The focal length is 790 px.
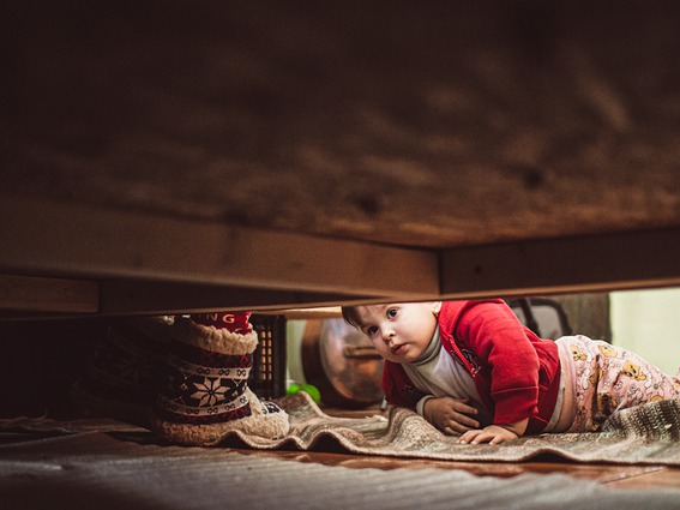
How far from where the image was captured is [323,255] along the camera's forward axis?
895 mm

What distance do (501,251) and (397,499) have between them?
30cm

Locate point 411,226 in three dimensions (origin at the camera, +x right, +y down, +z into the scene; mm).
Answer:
(74, -30, 817)

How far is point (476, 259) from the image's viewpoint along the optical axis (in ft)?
3.12

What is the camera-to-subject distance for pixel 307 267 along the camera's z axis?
88 cm

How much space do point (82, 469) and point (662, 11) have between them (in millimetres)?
991

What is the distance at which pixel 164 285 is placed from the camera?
1.25 metres

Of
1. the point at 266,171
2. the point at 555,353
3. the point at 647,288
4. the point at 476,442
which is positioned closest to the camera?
the point at 266,171

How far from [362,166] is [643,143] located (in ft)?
0.64

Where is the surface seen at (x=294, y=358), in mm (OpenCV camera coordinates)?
(-193, 436, 3357)

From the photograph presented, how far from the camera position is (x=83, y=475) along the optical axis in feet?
3.47

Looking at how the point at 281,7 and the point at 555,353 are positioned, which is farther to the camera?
the point at 555,353

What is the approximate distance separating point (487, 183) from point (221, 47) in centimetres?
30

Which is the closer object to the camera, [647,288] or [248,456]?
[647,288]

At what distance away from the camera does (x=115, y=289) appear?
4.55 ft

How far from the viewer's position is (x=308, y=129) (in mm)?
503

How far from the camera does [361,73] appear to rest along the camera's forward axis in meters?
0.42

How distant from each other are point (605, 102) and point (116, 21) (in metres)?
0.28

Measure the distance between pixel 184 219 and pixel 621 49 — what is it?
18.7 inches

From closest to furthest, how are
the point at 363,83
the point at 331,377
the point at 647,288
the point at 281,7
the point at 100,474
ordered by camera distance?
the point at 281,7, the point at 363,83, the point at 647,288, the point at 100,474, the point at 331,377

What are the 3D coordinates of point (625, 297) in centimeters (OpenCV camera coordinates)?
(124, 18, 343)

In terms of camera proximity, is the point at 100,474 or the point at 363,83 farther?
the point at 100,474

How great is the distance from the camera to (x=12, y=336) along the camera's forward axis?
2.01 meters
